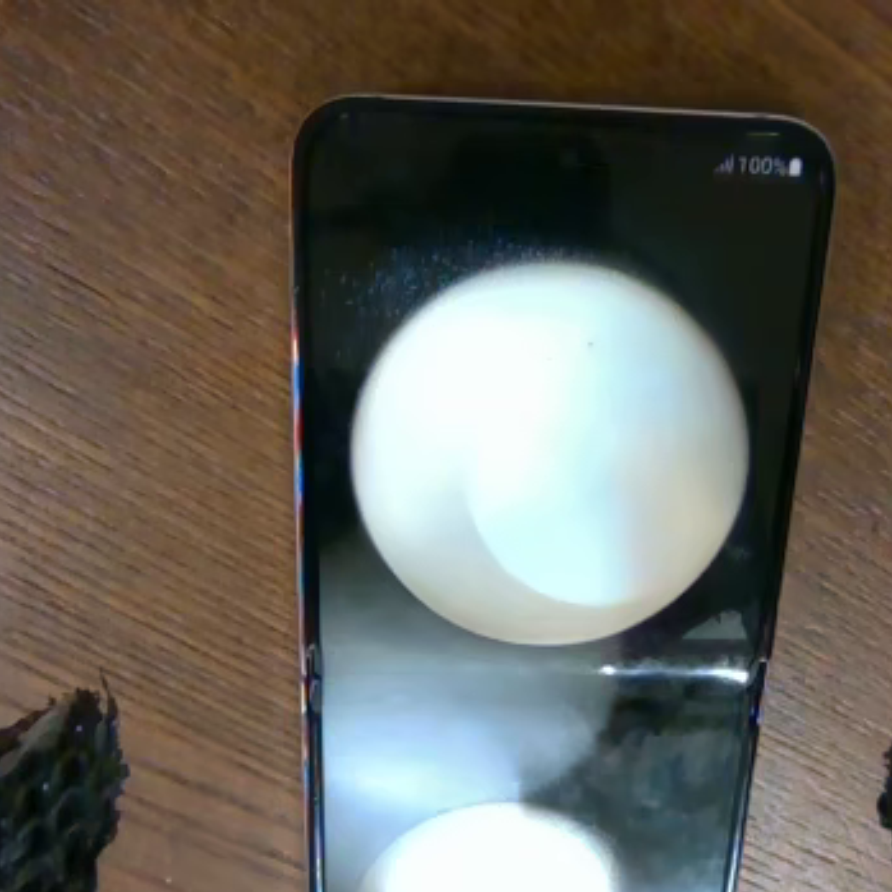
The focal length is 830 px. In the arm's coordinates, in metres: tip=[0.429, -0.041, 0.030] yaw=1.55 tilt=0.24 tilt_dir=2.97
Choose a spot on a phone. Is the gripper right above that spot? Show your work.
Phone: pixel (538, 635)
Going straight down, the gripper lands at: (506, 635)
Gap right in the image ≈ 0.004 m
Gap up in the image ≈ 0.000 m
Image right, in the arm's axes = (cos(yaw), sin(yaw)) = (cos(1.55), sin(1.55)) = (0.021, 1.000)
Image up, in the arm's axes = (-sin(yaw), cos(yaw)) = (-1.000, 0.021)
Move = gap right × image right + gap up × image up = 0.004 × (0.021, 1.000) + 0.000 × (-1.000, 0.021) = (0.000, 0.004) m
Goal = tip + move = (0.429, -0.041) + (0.000, 0.004) = (0.429, -0.037) m
Length of the move = √(0.000² + 0.004²) = 0.004 m
Lined up (within 0.02 m)? 0.004 < 0.02, so yes
